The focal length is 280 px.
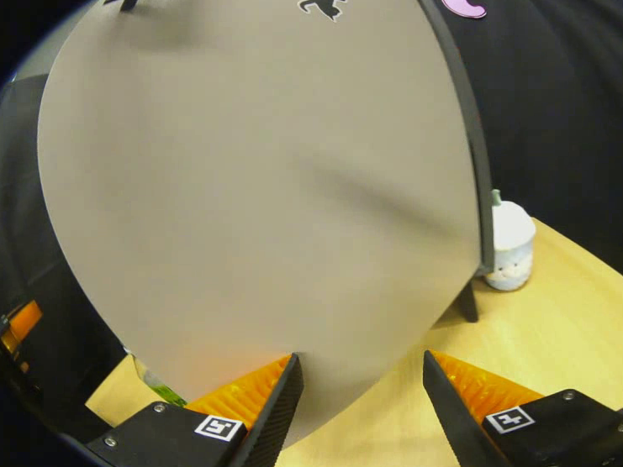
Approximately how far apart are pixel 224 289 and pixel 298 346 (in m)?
0.064

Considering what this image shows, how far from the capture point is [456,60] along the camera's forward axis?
215 mm

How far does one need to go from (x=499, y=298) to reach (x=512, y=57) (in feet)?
2.541

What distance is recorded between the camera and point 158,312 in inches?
4.11

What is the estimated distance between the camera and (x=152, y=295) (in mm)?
103

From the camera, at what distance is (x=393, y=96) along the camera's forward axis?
6.92 inches

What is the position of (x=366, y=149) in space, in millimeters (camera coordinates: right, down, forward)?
(34, -63, 166)

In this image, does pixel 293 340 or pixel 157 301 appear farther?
pixel 293 340

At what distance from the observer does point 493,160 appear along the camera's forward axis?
594mm

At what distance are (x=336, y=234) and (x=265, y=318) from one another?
0.225 feet

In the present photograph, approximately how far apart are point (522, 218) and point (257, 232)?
43.8 centimetres

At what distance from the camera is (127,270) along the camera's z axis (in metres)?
0.096

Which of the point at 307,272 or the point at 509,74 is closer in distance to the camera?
the point at 307,272

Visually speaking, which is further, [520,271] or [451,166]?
[520,271]

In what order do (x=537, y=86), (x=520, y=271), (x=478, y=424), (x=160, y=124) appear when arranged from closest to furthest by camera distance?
(x=478, y=424), (x=160, y=124), (x=520, y=271), (x=537, y=86)

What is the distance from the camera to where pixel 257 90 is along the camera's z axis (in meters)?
0.120

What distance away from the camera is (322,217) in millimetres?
152

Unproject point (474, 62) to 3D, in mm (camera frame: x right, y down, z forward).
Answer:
(421, -548, 491)

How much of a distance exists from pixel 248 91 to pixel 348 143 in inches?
2.81

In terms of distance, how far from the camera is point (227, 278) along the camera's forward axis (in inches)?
4.89

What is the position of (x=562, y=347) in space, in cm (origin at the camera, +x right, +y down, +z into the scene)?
(34.8, 18.9, 21.9)

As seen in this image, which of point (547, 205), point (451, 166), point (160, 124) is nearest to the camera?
point (160, 124)

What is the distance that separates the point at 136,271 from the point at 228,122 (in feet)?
0.288
